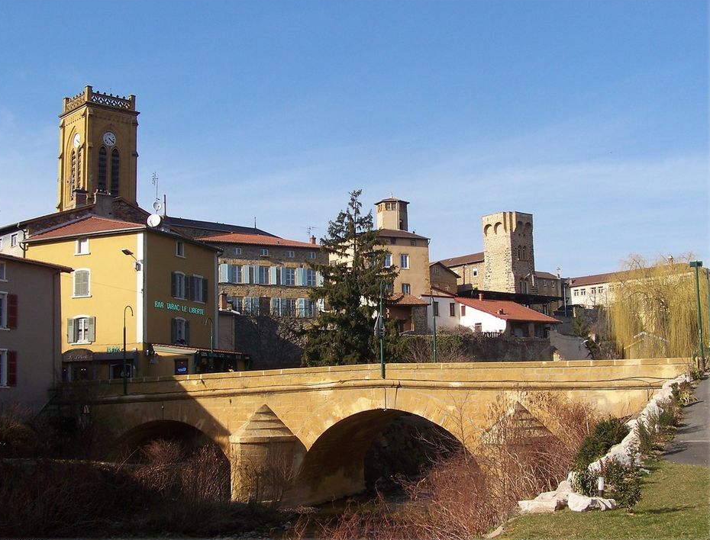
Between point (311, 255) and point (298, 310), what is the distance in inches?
203

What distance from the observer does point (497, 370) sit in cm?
2448

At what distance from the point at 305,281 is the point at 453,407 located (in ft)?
122

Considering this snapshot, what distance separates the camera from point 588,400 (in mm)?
22546

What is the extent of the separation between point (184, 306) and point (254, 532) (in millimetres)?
19970

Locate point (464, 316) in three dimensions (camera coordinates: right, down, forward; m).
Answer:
(8.42, 3.55, 65.27)

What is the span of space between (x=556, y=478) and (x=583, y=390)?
4.74 meters

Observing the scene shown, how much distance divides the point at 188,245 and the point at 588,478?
113ft

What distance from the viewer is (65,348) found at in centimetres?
4110

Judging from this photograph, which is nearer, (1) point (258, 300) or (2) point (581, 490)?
(2) point (581, 490)

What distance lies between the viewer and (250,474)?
29.3 m

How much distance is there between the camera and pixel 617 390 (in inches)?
870

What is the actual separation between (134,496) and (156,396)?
25.4ft

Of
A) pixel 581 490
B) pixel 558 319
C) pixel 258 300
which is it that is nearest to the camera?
pixel 581 490

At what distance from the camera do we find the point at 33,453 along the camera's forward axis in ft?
94.4

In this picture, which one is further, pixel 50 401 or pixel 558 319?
pixel 558 319

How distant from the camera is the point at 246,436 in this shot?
29225mm

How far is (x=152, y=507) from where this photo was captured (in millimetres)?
25611

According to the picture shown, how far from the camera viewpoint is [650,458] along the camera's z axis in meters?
14.6

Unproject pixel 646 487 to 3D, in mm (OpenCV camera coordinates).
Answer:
(4330, 3241, 12645)

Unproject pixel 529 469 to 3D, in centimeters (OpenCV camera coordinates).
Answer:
(387, 443, 1884)

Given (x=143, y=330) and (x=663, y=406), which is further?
(x=143, y=330)

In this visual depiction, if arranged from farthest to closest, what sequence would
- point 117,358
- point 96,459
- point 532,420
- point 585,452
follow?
1. point 117,358
2. point 96,459
3. point 532,420
4. point 585,452
